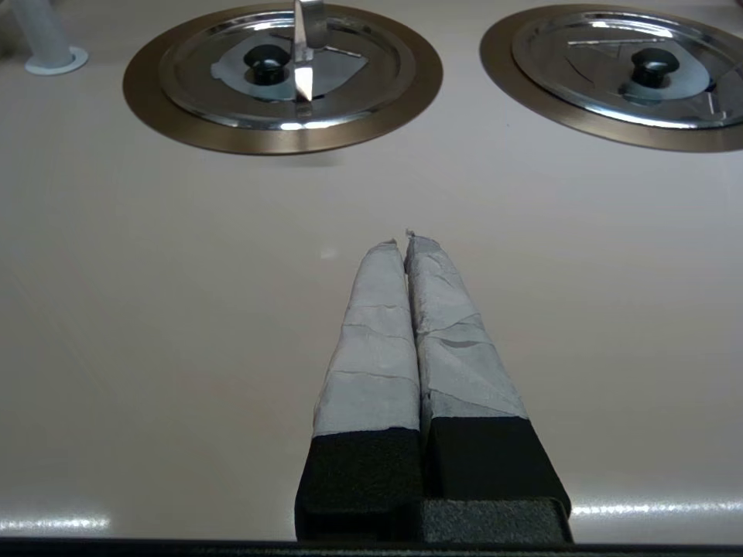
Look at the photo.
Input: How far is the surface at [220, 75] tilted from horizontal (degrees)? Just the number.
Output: 4
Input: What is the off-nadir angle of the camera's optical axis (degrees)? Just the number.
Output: 41
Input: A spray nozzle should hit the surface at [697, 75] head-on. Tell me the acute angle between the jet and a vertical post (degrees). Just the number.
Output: 1
